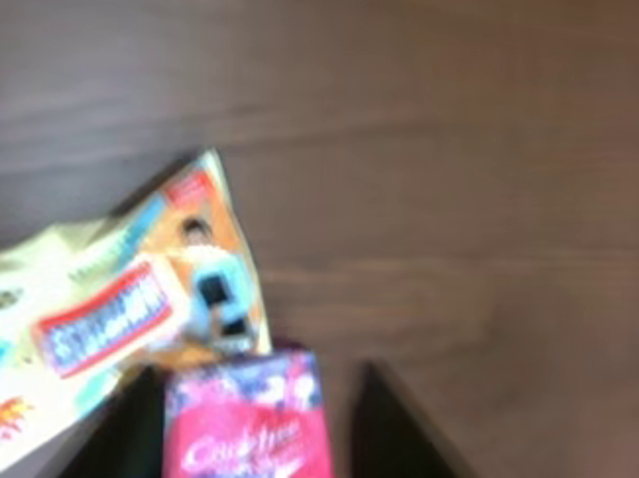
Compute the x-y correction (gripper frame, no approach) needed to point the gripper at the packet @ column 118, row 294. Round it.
8 centimeters to the left; 17 centimeters down.
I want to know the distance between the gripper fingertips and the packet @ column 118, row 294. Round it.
31 centimeters.
